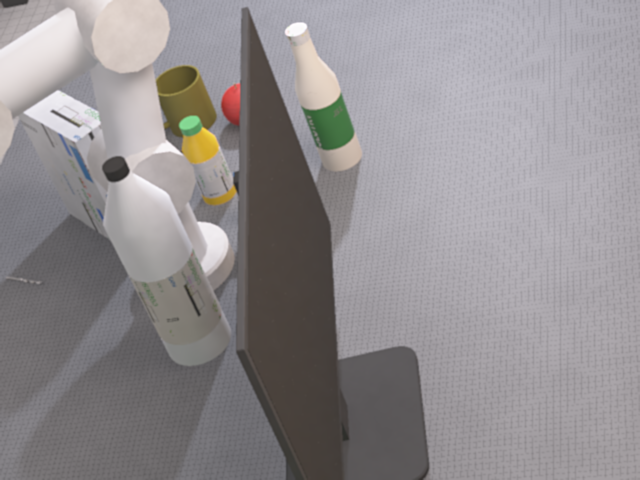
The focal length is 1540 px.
1. How far off is the bottle at (163, 266) from whoever took this picture (m)? Return JSON.
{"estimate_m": 1.89}
2. How far off is the mug at (184, 98) from whoever took this picture (m)? Return JSON.
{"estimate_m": 2.34}
3. How far off is the surface at (414, 420) from whoever took this picture (m)? Return JSON.
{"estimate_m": 1.81}
